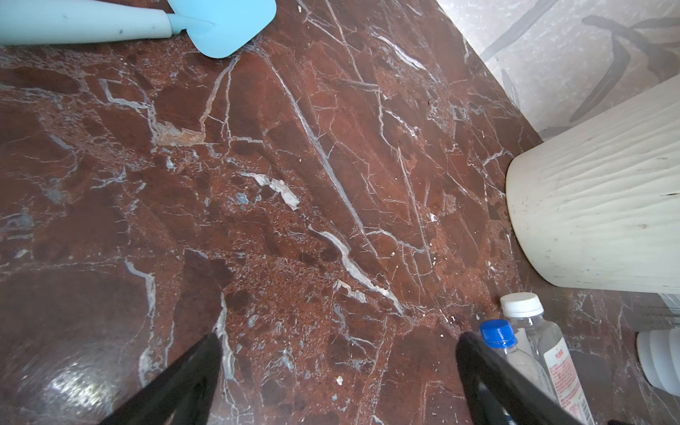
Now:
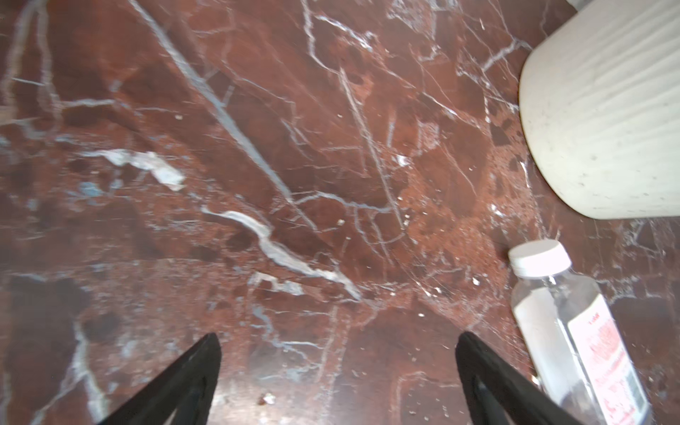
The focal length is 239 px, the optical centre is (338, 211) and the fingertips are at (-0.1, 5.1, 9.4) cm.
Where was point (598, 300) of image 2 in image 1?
[562, 341]
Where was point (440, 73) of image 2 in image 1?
[457, 162]
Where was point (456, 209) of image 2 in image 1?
[465, 260]
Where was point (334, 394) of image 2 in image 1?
[382, 386]
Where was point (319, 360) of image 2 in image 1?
[374, 357]
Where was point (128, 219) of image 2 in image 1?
[263, 224]
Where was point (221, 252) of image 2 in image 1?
[317, 260]
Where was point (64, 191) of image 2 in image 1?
[227, 196]
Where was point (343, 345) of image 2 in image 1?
[390, 348]
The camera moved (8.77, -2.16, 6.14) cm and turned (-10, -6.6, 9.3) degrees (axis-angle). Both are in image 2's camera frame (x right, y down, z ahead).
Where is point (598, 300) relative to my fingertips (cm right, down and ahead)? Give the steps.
Match in image 1: (562, 341)
Lens distortion: small, but non-square pixels can throw off triangulation
Depth by eye ≈ 19.7 cm
Right of the camera ≈ 21.5 cm
Down from the camera ≈ 6.9 cm
Offset = (right, down, depth) - fingertips = (21.5, 6.9, 19.7) - (-0.1, 5.1, 9.4) = (21.6, 1.8, 10.3) cm
Between the fingers? no
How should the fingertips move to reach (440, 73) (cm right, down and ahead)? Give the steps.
Match in image 1: (457, 162)
Lens distortion: small
With the camera's turn undone = (457, 162) rotated by (10, 6.6, -9.3) degrees = (488, 87)
Parallax in x = 488 - 440 = 48 px
Pixels from centre = 488 - 338 = 150 px
Depth = (focal length · move right - pixels from centre · move ahead) / parallax = (239 · 8.77 - 150 · 6.14) / 48 = (2096.03 - 921) / 48 = 1175.03 / 48 = 24.5 cm
Right of the camera ≈ 10.5 cm
Down from the camera ≈ -13.2 cm
Offset = (right, down, depth) - fingertips = (10.5, -13.2, 24.5) - (-0.1, 5.1, 9.4) = (10.6, -18.3, 15.1) cm
Between the fingers? no
